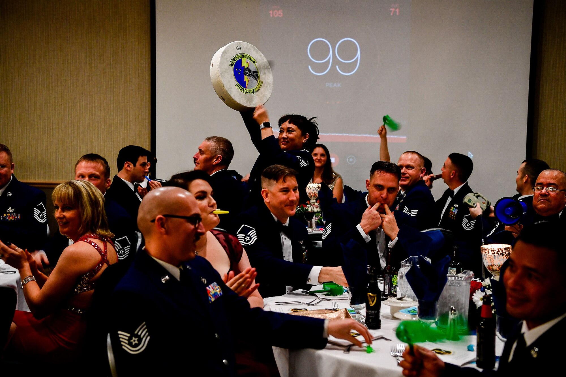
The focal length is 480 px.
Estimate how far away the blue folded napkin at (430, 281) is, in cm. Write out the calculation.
Edge pixels: (423, 256), (423, 300)
Physical size ≈ 18.0 cm
Size in pixels = 300 - 256 = 44 px
Distance from the camera = focal length * physical size / size in pixels = 480 * 18.0 / 44 = 196.4 cm
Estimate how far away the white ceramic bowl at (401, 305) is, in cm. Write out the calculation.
Edge pixels: (390, 312), (417, 302)
Physical size ≈ 13.3 cm
Size in pixels = sqrt((417 - 390)^2 + (312 - 302)^2) = 29 px
Distance from the camera = focal length * physical size / size in pixels = 480 * 13.3 / 29 = 220.1 cm
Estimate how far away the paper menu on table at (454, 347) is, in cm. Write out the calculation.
Edge pixels: (417, 344), (475, 335)
Physical size ≈ 22.2 cm
Size in pixels = sqrt((475 - 417)^2 + (344 - 335)^2) = 59 px
Distance from the camera = focal length * physical size / size in pixels = 480 * 22.2 / 59 = 180.6 cm
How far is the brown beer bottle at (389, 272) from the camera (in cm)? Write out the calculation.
Edge pixels: (390, 247), (390, 295)
Physical size ≈ 25.8 cm
Size in pixels = 295 - 247 = 48 px
Distance from the camera = focal length * physical size / size in pixels = 480 * 25.8 / 48 = 258.0 cm
